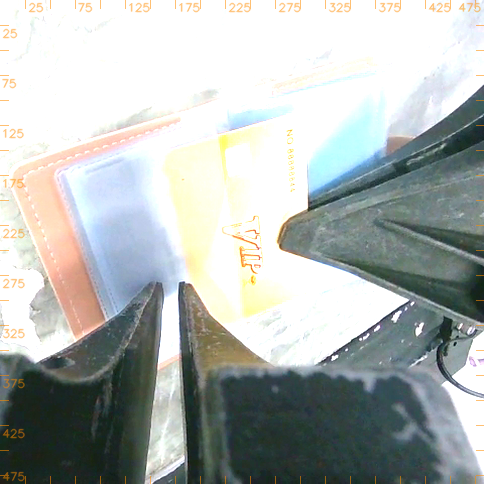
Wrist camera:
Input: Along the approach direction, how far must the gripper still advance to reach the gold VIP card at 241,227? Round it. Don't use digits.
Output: two centimetres
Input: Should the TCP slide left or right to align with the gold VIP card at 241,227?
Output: right
